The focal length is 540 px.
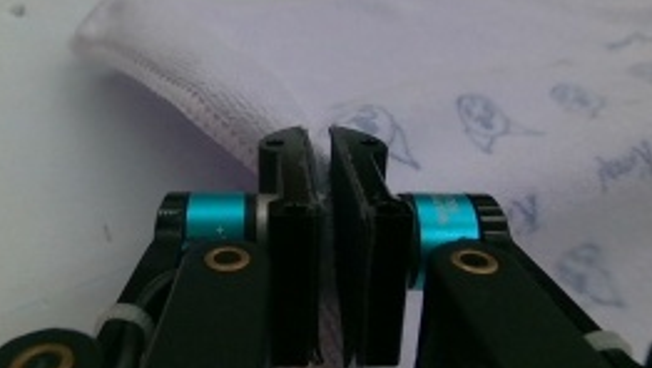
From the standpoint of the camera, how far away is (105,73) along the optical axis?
7.10 inches

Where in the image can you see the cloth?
(543,63)

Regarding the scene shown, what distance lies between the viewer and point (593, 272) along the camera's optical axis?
0.605 feet

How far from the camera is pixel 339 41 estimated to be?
21.8cm

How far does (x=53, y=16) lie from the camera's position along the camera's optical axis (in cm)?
18.9

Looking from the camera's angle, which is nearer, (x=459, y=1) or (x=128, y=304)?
(x=128, y=304)

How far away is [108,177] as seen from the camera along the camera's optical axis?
15.7 centimetres

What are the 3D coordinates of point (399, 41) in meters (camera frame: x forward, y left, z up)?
(0.227, -0.030, 0.060)

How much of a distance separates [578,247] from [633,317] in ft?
0.082

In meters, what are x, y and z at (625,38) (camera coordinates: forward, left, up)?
(0.262, -0.138, 0.068)

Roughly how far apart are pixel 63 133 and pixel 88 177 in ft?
0.063

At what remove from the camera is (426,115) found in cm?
18.5

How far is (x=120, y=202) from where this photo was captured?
0.154 metres

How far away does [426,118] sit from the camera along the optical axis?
0.605 ft

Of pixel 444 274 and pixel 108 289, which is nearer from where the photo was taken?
pixel 444 274

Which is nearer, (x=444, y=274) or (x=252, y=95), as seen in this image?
(x=444, y=274)

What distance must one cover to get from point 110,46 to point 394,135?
0.097 m

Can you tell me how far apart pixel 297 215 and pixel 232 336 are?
0.028 meters
